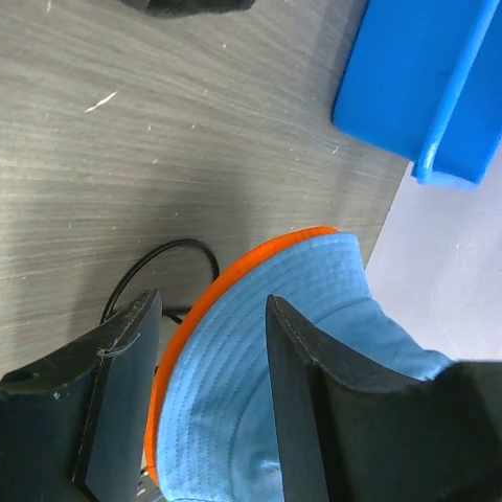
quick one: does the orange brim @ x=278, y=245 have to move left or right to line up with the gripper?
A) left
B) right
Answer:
A
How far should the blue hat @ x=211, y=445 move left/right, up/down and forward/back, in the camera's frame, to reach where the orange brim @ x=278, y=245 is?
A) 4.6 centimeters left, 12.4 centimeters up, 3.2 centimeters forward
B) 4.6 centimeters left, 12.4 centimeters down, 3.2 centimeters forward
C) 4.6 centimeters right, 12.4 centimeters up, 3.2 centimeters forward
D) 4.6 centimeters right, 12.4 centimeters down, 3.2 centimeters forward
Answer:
C
